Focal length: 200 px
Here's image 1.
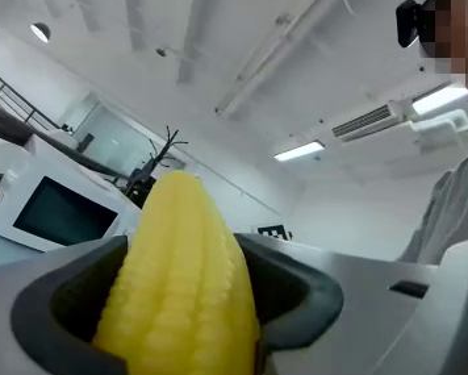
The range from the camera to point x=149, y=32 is 3.04 m.
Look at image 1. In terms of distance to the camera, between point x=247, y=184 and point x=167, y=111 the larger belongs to point x=247, y=184.
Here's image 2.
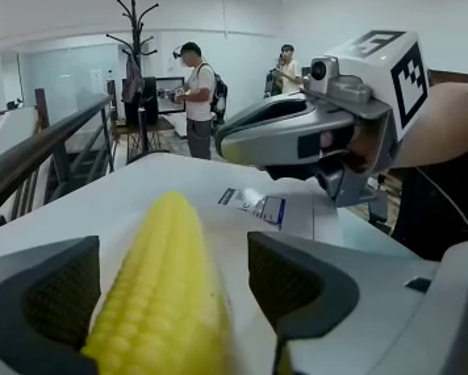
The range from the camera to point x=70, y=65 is 2.87 m.
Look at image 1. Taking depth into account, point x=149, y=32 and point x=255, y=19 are 2.46 m apart.
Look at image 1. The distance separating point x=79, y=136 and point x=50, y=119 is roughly 1.30 m.
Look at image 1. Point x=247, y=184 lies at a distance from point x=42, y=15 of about 7.70 m.
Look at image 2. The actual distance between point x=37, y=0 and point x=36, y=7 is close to 0.13 m.
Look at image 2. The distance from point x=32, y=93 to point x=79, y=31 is 2.34 m.
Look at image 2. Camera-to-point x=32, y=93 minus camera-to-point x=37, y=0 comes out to 1.45 m.
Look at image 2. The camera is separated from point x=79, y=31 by 1.94 m.
